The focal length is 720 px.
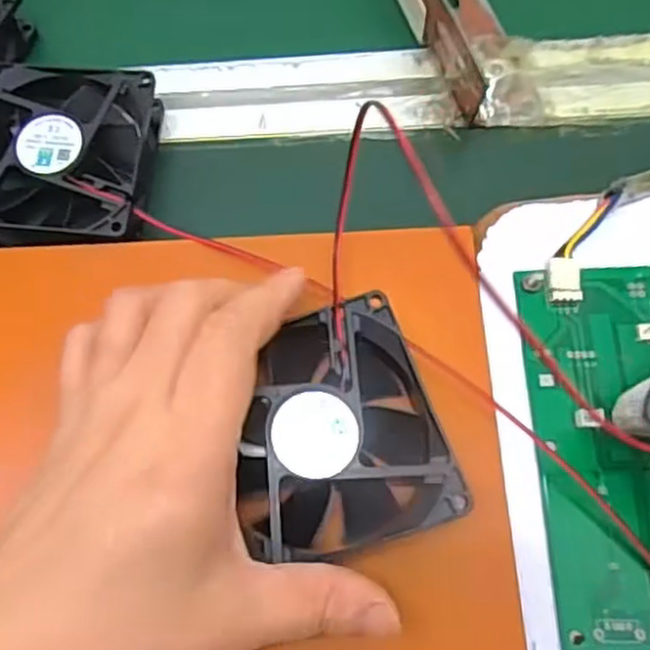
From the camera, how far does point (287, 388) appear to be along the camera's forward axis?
0.25 meters

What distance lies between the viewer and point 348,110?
1.093 ft

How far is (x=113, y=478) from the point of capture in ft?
0.67

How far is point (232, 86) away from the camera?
335mm

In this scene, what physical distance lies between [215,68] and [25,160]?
10.1 centimetres

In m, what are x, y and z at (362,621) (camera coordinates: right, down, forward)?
(0.010, 0.089, 0.221)

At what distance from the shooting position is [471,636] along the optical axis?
252 mm

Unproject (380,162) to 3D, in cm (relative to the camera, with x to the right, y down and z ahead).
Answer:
(2.5, -7.4, 33.3)

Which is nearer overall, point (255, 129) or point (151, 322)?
point (151, 322)

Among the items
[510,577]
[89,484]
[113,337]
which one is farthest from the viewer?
[510,577]

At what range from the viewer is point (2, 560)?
202 millimetres

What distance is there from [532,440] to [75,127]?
222 mm

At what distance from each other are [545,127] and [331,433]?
18.0 cm

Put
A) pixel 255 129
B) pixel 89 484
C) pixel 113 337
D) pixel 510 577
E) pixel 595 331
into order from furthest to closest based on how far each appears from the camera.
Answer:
pixel 255 129
pixel 595 331
pixel 510 577
pixel 113 337
pixel 89 484

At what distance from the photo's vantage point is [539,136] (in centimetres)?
33.3

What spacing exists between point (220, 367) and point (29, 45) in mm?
227

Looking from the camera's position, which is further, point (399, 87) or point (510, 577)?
point (399, 87)

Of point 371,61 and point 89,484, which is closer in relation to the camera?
point 89,484

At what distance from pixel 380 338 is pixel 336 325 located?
0.02 m

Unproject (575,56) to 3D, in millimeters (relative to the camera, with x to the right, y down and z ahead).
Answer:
(112, -122, 341)

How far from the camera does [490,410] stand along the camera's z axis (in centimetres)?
27.0

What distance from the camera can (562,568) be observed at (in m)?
0.26

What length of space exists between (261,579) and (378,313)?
0.10 meters
